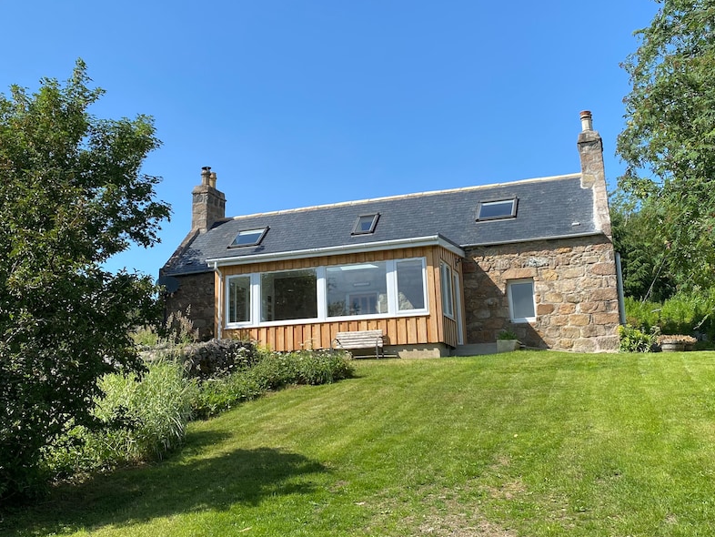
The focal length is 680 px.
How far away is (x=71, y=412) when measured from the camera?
750 centimetres

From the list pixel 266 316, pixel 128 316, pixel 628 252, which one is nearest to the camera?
pixel 128 316

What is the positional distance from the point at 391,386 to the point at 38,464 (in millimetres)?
6973

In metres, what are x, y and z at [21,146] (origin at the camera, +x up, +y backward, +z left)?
(1.62, -8.68, 4.48)

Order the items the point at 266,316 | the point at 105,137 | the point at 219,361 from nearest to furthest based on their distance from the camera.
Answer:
the point at 105,137
the point at 219,361
the point at 266,316

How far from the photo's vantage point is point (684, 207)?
9044mm

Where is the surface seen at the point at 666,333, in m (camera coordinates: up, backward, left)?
(-2.04, -22.24, -9.79)

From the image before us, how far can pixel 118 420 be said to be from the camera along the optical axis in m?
8.42

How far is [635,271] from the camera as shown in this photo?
33.2m

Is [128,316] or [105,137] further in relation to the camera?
[105,137]

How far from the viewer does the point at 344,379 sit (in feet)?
47.3

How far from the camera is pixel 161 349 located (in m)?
12.9

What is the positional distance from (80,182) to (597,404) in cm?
833

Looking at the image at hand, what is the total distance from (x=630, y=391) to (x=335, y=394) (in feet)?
16.5

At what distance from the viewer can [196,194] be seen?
82.0 feet

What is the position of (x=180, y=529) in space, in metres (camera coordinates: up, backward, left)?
(-2.39, -6.28, 1.64)

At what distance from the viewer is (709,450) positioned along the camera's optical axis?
26.0 ft

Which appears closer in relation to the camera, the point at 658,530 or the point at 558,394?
the point at 658,530

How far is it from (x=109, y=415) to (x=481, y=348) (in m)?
11.7

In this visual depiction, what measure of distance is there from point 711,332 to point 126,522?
21.2 m

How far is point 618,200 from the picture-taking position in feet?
44.5

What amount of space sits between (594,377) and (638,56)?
5709 mm

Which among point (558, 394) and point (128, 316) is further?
point (558, 394)
